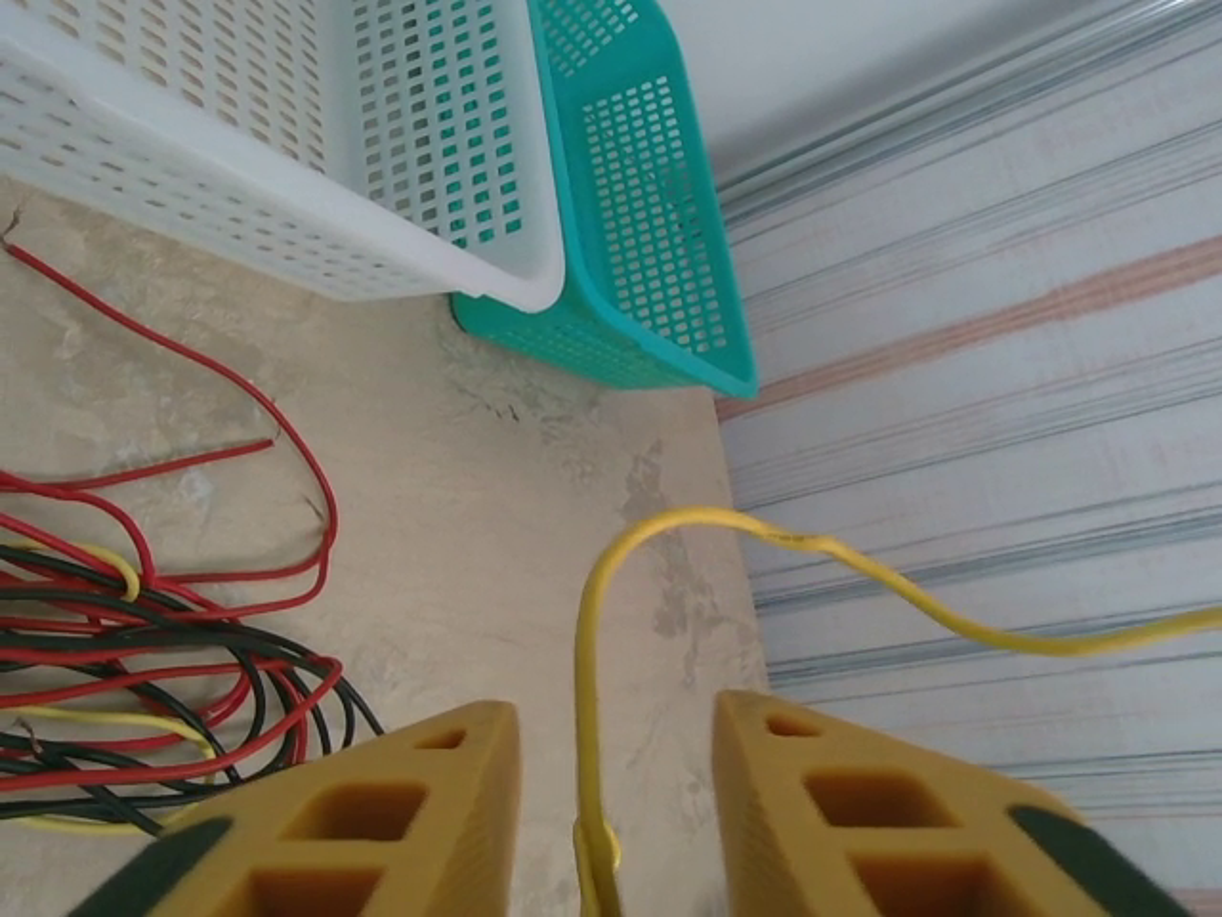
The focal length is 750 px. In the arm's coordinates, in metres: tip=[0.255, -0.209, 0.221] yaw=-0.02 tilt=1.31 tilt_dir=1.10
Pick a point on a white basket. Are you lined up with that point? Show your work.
White basket: pixel (231, 104)
Where the gripper would land if lowered straight down: left of the picture
Offset right in the picture: about -0.017 m (as if seen from straight overhead; perspective puts the point's pixel right of the landing spot)
Offset up in the picture: about 0.284 m
Picture right, in the arm's axes = (cos(yaw), sin(yaw)) = (cos(-0.02), sin(-0.02)) = (1.000, -0.020)
Picture up, in the arm's axes = (-sin(yaw), cos(yaw)) = (0.020, 1.000)
Move = offset right * picture right + offset up * picture up = -0.017 * (1.000, -0.020) + 0.284 * (0.020, 1.000) = (-0.011, 0.284) m
New position = tip + move = (0.255, -0.209) + (-0.011, 0.284) = (0.244, 0.075) m
Distance to move = sqrt((-0.011)^2 + 0.284^2) = 0.284 m
Lined up (within 0.02 m)? 0.284 >= 0.02, so no
